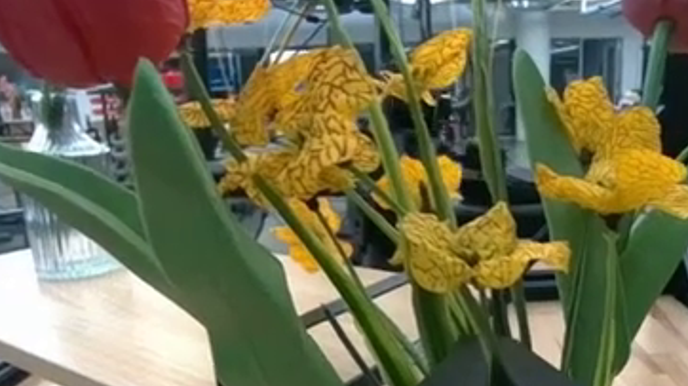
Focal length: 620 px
From the look of it, the surface at 160,316 is thirty-seven centimetres from the camera.
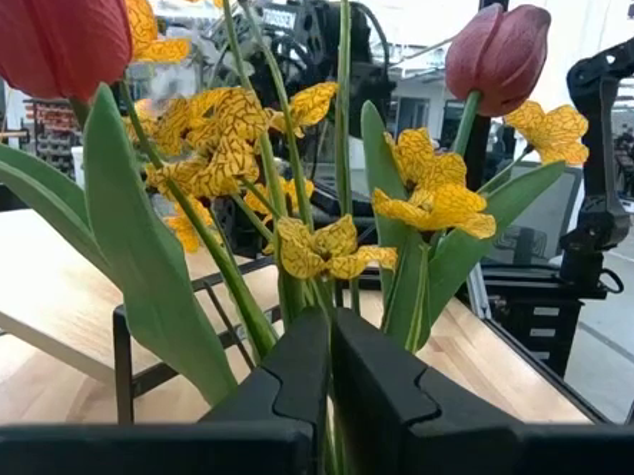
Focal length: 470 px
From the look of it, the surface at 576,295 is eighty-eight centimetres from the camera.
